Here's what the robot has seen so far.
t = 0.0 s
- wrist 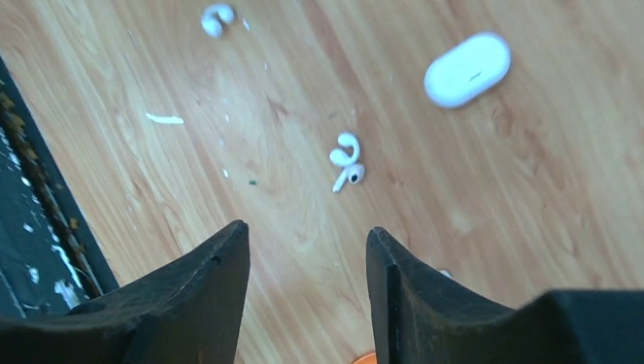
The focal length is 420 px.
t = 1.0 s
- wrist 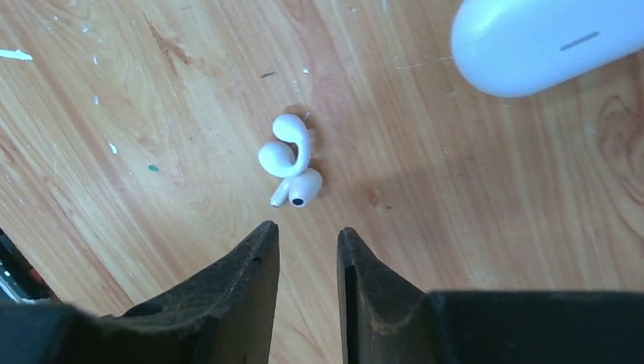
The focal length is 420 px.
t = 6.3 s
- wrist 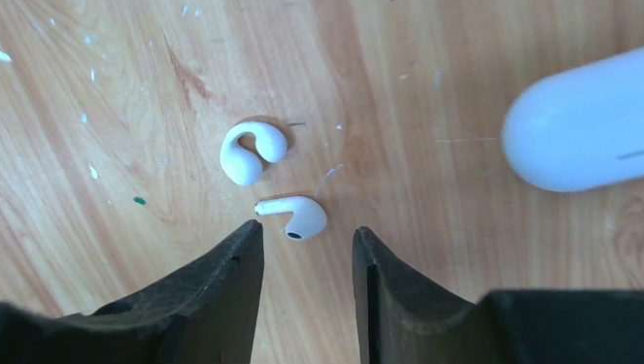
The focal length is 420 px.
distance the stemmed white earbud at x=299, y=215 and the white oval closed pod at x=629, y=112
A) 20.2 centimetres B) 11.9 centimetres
B
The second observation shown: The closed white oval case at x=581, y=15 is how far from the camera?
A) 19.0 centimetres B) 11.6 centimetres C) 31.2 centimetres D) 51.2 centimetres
B
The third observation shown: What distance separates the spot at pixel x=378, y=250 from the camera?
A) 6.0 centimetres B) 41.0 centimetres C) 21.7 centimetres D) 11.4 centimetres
D
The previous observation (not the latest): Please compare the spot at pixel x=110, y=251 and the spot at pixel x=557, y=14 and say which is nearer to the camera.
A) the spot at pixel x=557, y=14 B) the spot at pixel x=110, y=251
A
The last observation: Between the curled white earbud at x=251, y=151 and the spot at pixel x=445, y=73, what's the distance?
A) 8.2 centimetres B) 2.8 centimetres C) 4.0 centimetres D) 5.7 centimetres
A
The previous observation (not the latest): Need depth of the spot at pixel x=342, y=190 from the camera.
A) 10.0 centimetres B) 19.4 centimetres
B
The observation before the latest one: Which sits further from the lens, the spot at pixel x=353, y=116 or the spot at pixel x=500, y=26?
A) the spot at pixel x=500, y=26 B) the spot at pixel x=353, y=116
B
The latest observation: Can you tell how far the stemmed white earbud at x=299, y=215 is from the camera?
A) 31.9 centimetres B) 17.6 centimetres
B
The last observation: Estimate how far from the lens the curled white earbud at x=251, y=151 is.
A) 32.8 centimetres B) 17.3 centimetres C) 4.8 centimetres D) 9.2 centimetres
B
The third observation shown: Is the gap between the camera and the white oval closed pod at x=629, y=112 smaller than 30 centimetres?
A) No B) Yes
B
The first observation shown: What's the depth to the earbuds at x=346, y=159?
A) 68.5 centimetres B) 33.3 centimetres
B
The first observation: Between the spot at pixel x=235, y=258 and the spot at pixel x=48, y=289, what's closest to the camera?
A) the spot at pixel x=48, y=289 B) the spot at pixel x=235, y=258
B
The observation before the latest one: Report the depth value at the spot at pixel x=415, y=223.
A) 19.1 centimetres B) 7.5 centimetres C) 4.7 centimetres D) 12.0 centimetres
A
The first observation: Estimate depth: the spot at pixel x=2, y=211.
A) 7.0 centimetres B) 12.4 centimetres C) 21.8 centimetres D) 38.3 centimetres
D
